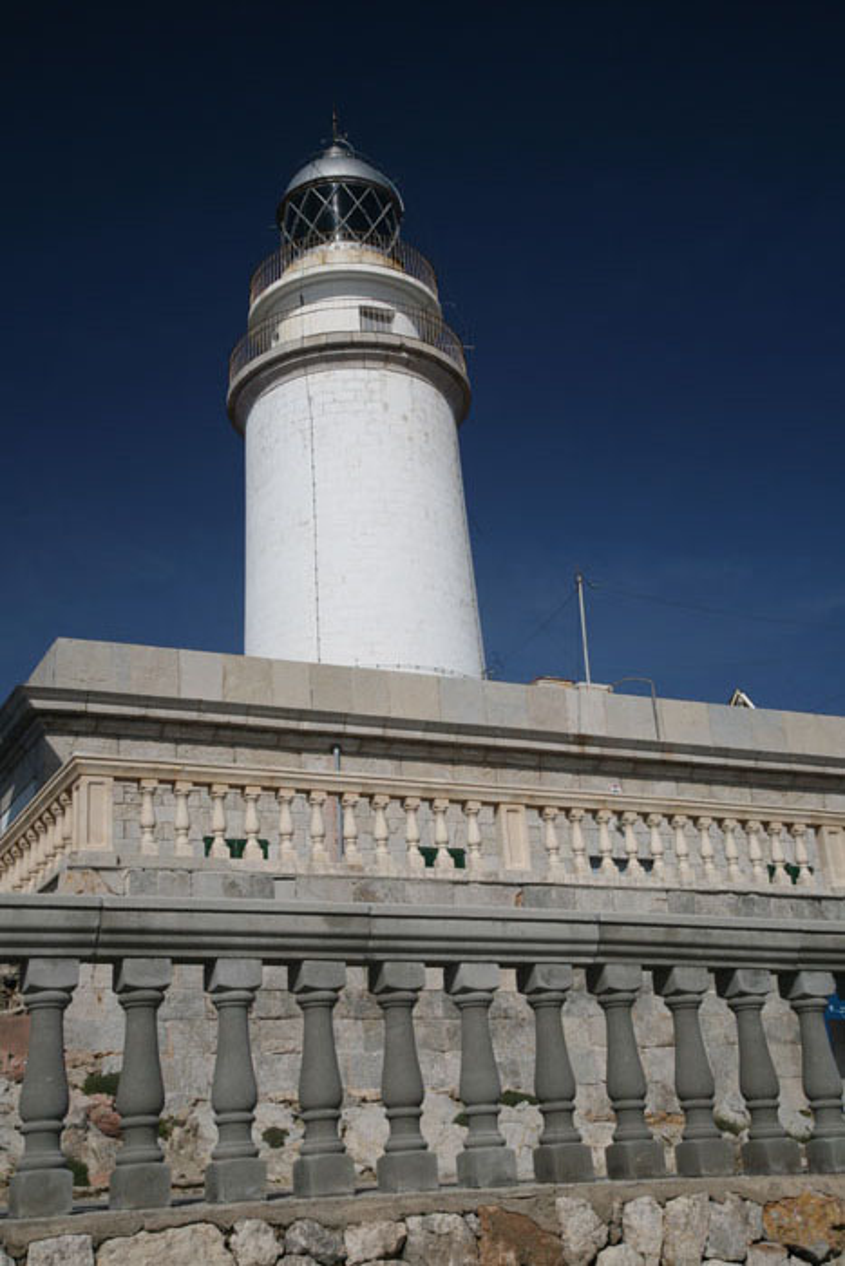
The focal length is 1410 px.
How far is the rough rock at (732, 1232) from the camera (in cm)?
507.8
